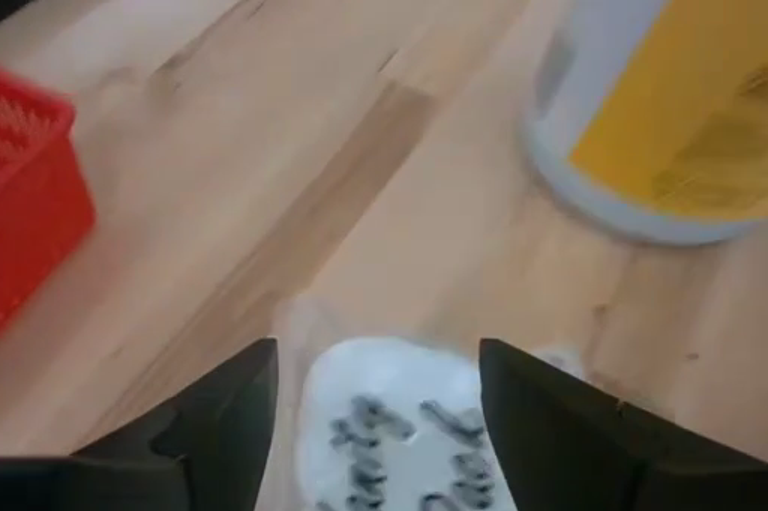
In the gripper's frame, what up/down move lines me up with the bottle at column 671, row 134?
up: 45 mm
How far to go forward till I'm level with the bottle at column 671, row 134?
59 mm
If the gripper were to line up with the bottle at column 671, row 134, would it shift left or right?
right
